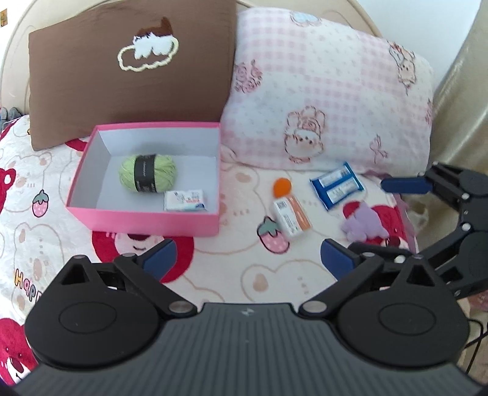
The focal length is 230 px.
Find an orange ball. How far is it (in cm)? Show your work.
Location: (282, 187)
Endpoints: (282, 178), (282, 196)
Size in the image = 196 − 178 = 18 px
Real size ≈ 4.0 cm
Depth = focal length × real size / size in the image = 230 × 4.0 / 18 = 51.1 cm
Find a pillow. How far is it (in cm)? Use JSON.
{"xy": [322, 94], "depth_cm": 47.4}
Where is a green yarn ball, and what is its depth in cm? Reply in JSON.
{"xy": [165, 168], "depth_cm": 43.1}
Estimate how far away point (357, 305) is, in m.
0.058
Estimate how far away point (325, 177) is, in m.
0.523
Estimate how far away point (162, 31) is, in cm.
38.0
